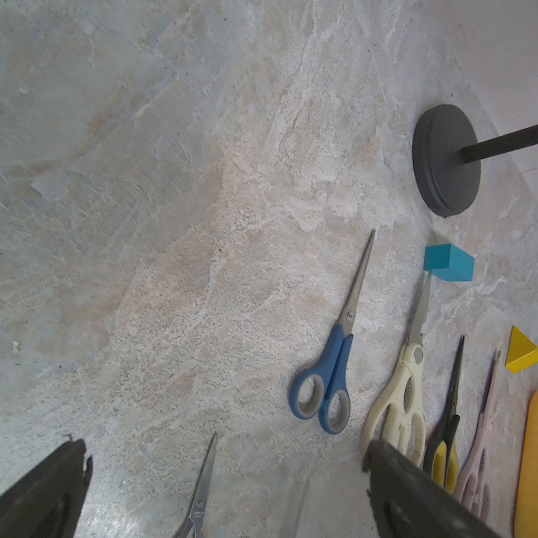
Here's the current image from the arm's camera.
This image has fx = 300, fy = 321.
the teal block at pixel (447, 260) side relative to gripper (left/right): Right.
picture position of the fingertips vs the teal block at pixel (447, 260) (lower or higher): Lower.
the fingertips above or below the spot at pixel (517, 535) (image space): Above.
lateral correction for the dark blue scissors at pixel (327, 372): Right.
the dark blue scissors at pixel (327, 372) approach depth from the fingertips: 12.0 centimeters.
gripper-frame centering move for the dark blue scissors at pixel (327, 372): 7.9 centimeters right, then 8.0 centimeters down.
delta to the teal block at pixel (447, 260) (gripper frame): 21.9 centimeters right, then 3.0 centimeters down, then 21.4 centimeters forward.
